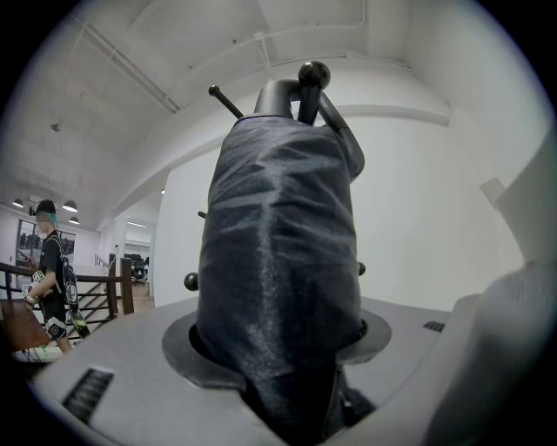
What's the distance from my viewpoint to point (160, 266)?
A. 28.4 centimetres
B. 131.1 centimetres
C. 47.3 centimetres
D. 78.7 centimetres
D.
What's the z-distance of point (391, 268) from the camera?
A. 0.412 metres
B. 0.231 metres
A.
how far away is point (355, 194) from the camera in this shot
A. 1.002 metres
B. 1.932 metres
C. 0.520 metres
C.
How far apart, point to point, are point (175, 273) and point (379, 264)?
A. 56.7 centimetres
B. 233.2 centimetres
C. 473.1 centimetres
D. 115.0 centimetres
D.
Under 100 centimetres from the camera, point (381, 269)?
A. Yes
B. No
A.
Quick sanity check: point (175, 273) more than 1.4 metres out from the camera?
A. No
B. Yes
A.
